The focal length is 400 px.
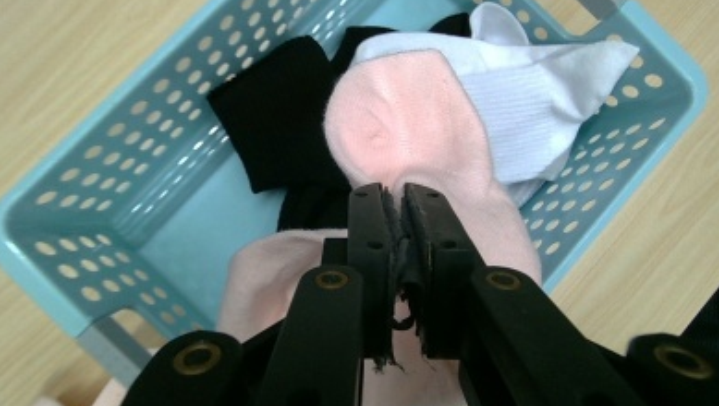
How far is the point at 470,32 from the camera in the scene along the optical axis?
9.87 inches

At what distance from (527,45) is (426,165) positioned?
0.514ft

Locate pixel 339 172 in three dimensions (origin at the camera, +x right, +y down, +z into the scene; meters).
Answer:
(-0.012, -0.018, 0.242)

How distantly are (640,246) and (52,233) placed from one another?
36.5 cm

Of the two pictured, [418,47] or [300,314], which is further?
[418,47]

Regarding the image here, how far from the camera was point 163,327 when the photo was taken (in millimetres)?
210

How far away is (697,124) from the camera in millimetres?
293

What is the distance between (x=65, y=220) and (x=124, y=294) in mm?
51

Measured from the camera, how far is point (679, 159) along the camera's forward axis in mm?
291

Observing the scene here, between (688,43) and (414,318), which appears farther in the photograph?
(688,43)

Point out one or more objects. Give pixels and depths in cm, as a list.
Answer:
- black sock (274, 115): 23.3 cm
- pink sock (411, 131): 14.3 cm
- white sock (542, 78): 23.4 cm

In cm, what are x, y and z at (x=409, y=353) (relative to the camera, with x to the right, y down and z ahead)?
(1.1, 3.4, 9.1)

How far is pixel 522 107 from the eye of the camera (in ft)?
0.780

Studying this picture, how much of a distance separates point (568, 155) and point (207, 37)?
0.718 feet

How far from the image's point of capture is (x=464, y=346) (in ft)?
0.264

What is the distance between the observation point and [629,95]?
23.4 cm

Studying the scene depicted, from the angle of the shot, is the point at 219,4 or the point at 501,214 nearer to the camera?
the point at 501,214

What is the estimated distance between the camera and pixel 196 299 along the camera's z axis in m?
0.256
